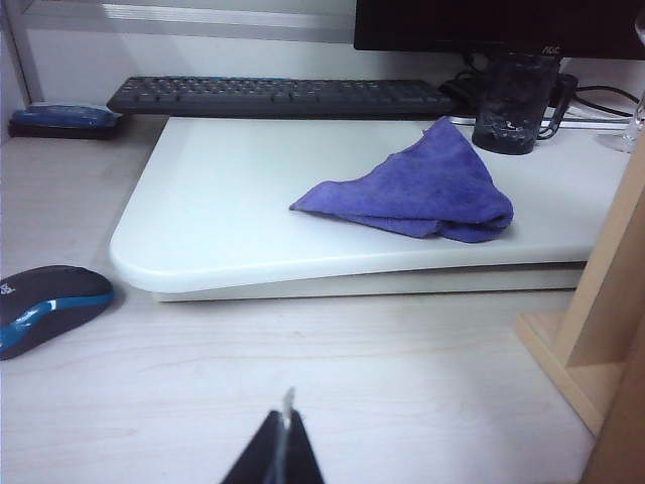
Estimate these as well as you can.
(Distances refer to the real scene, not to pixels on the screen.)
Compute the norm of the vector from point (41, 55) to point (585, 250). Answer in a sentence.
A string stretched from point (41, 55) to point (585, 250) would measure 75.4 centimeters.

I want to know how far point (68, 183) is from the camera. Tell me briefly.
The distance from the camera to point (68, 183) is 53.1 centimeters.

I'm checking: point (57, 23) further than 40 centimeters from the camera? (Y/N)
Y.

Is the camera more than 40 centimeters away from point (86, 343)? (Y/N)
N.

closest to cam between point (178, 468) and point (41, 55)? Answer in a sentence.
Comparing how far point (178, 468) and point (41, 55) are from the camera, the nearer is point (178, 468).

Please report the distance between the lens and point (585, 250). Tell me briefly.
Looking through the camera, point (585, 250) is about 36.9 centimeters away.

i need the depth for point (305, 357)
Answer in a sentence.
From where the picture was taken, point (305, 357) is about 32.4 centimeters away.

